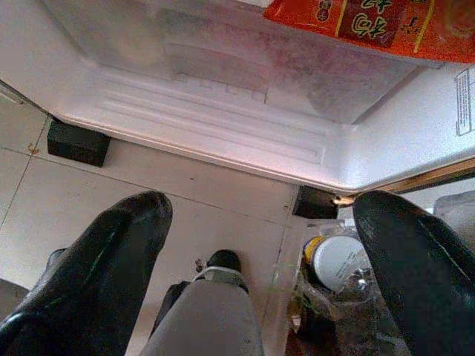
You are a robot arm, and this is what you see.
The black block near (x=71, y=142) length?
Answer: 11.7 cm
